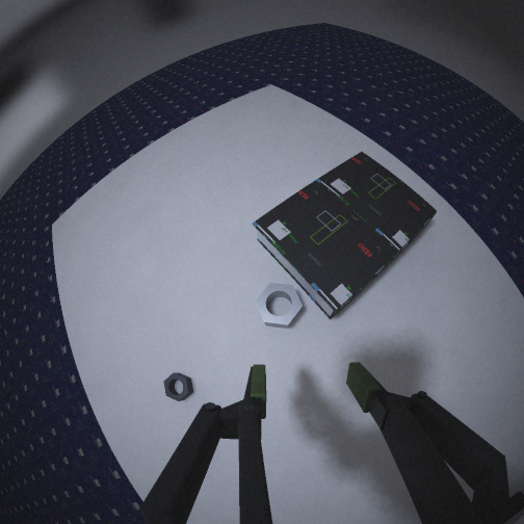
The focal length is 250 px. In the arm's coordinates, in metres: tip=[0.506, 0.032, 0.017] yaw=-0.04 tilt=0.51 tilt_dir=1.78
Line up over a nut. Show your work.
Nut: pixel (276, 293)
Going straight down, the gripper lands at: (302, 373)
Offset right in the picture ≈ -0.024 m
Offset up in the picture ≈ 0.077 m
Picture right, in the arm's axes = (cos(yaw), sin(yaw)) = (cos(-0.04), sin(-0.04)) = (0.999, -0.040)
Picture up, in the arm's axes = (-sin(yaw), cos(yaw)) = (0.040, 0.999)
Move = offset right * picture right + offset up * picture up = -0.024 * (0.999, -0.040) + 0.077 * (0.040, 0.999) = (-0.021, 0.078) m
Goal = tip + move = (0.506, 0.032) + (-0.021, 0.078) = (0.485, 0.110) m
Length of the move = sqrt((-0.021)^2 + 0.078^2) = 0.081 m
Lined up to begin with (within 0.02 m)? 0.081 >= 0.02, so no
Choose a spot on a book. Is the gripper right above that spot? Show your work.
Book: pixel (343, 230)
Going straight down, the gripper lands at: (302, 373)
Offset right in the picture ≈ 0.045 m
Offset up in the picture ≈ 0.133 m
Picture right, in the arm's axes = (cos(yaw), sin(yaw)) = (cos(-0.04), sin(-0.04)) = (0.999, -0.040)
Picture up, in the arm's axes = (-sin(yaw), cos(yaw)) = (0.040, 0.999)
Move = offset right * picture right + offset up * picture up = 0.045 * (0.999, -0.040) + 0.133 * (0.040, 0.999) = (0.050, 0.131) m
Goal = tip + move = (0.506, 0.032) + (0.050, 0.131) = (0.556, 0.163) m
Length of the move = sqrt(0.050^2 + 0.131^2) = 0.140 m
Lined up (within 0.02 m)? 0.140 >= 0.02, so no
